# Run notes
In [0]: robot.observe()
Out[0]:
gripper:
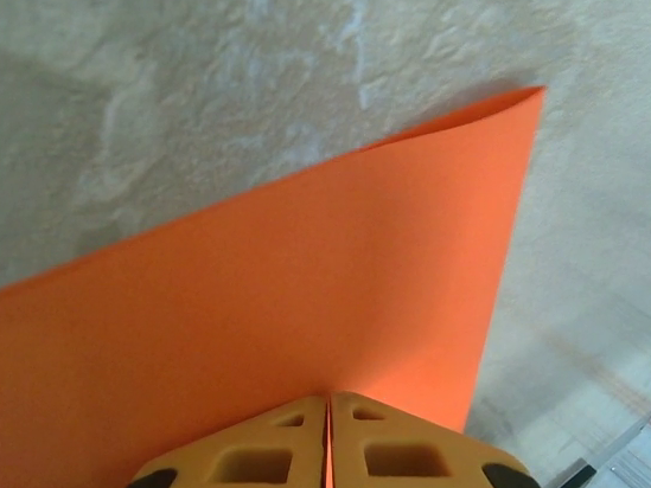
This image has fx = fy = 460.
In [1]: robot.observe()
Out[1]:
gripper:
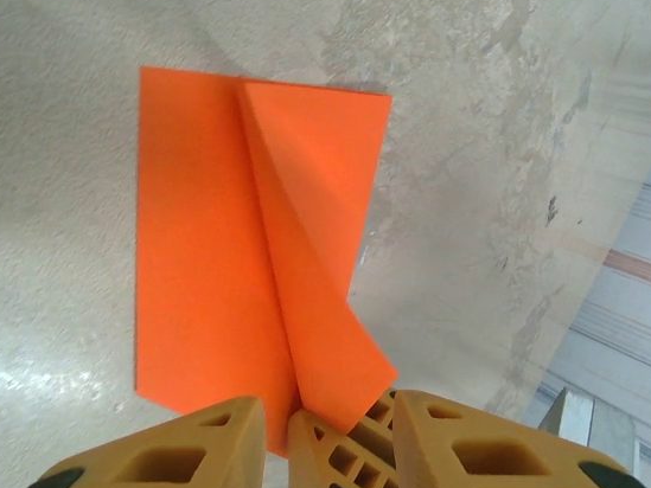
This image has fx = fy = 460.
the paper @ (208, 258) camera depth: 0.146 meters
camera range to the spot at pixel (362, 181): 0.186 meters
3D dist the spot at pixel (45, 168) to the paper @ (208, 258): 0.055 meters
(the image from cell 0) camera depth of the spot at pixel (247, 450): 0.071 meters
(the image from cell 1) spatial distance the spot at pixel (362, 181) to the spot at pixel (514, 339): 0.338 meters
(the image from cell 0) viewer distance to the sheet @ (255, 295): 0.065 meters
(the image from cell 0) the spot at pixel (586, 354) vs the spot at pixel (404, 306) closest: the spot at pixel (404, 306)
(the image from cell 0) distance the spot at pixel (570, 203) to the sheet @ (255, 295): 0.086 meters
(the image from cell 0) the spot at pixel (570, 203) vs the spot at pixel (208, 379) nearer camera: the spot at pixel (208, 379)
